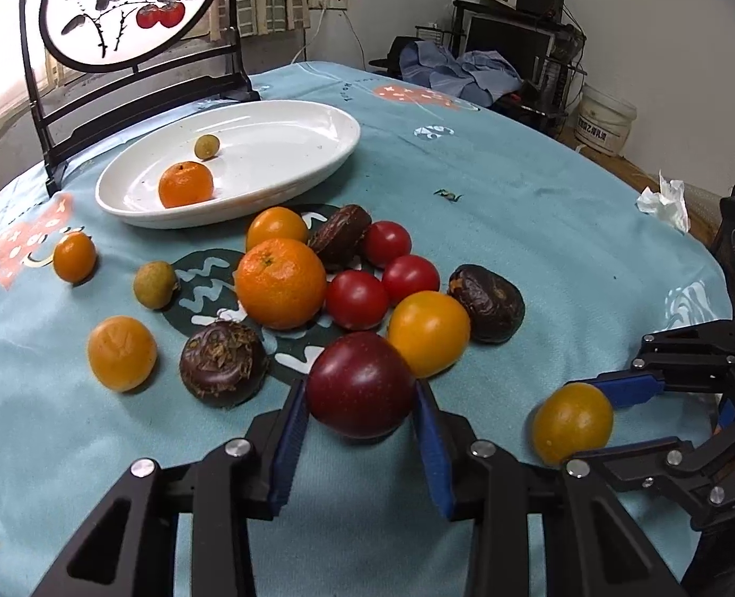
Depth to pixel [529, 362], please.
~0.156 metres

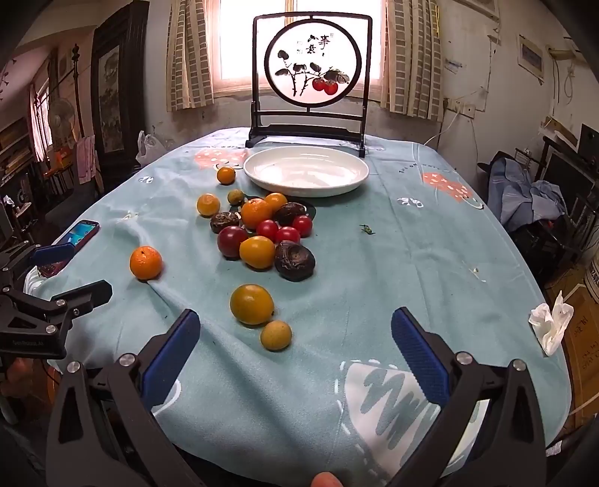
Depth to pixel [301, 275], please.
~0.249 metres

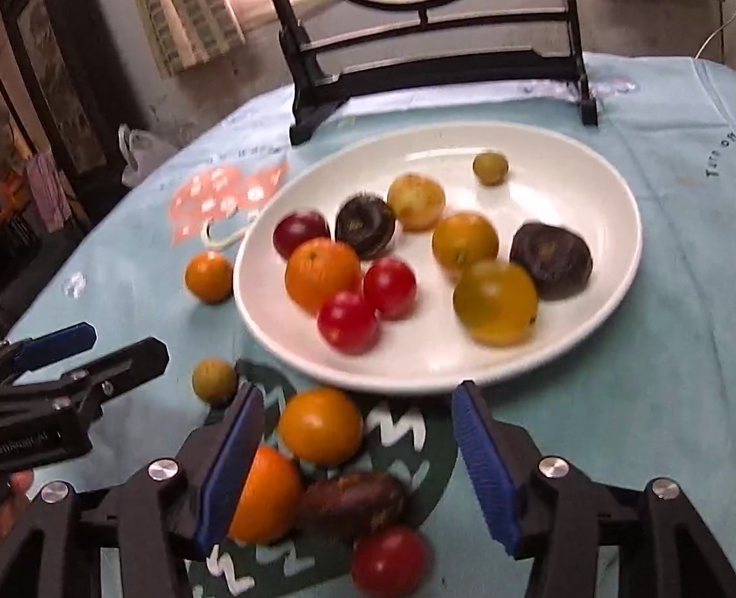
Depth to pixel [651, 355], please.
~0.160 metres

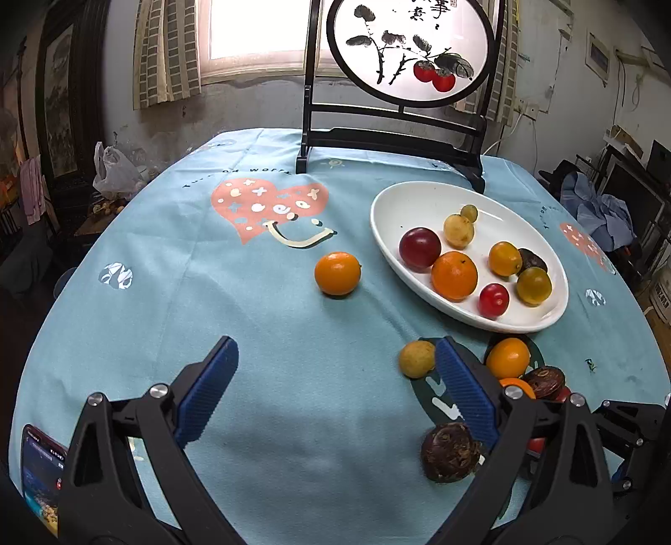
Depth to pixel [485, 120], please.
~0.384 metres

